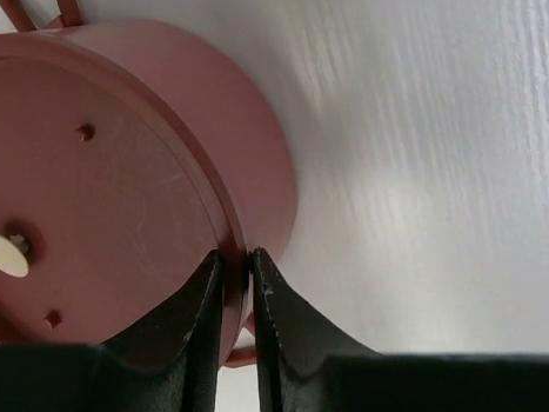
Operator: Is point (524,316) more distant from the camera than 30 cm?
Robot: No.
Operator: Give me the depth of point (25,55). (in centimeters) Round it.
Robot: Approximately 13 cm.
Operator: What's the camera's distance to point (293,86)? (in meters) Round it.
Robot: Approximately 0.18 m.
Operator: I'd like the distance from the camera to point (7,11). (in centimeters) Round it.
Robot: Approximately 20 cm.
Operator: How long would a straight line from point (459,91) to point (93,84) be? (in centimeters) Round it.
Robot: Approximately 12 cm.
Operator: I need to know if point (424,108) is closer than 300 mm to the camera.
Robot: Yes.
